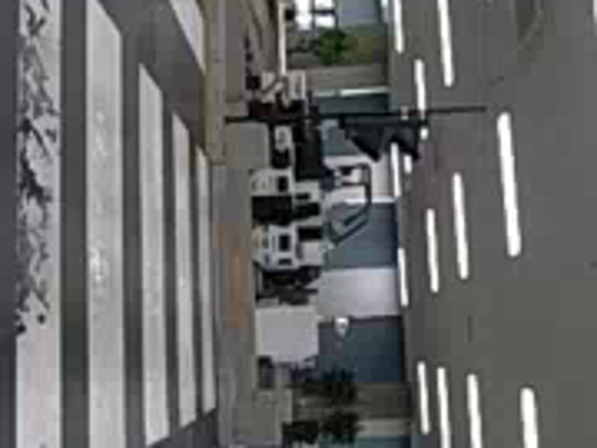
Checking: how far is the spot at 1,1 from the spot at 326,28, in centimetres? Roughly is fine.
1054 centimetres or so.
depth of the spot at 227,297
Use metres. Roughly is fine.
7.09 metres or so.
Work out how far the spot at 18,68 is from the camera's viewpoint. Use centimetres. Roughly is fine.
Somewhere near 246 centimetres.
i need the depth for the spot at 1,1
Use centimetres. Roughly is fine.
Approximately 236 centimetres.
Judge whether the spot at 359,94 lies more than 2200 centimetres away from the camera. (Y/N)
N
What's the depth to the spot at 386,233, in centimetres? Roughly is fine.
It's roughly 1404 centimetres from the lens.
